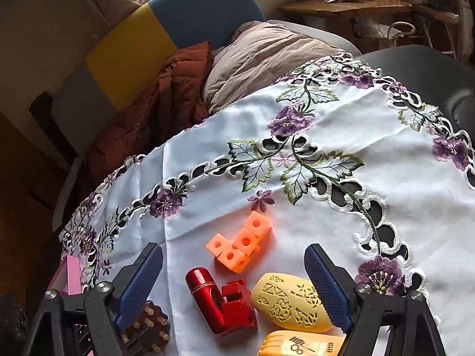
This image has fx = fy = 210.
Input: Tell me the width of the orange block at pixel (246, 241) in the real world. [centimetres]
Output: ~2.5 centimetres.
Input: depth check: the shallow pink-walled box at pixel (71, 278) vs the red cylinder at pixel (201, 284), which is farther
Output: The shallow pink-walled box.
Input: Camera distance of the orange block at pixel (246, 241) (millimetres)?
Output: ~187 millimetres.
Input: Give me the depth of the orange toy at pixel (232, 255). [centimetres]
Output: ~18.6 centimetres.
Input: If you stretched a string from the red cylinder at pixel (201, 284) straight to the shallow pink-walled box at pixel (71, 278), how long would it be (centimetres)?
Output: ~29.6 centimetres.
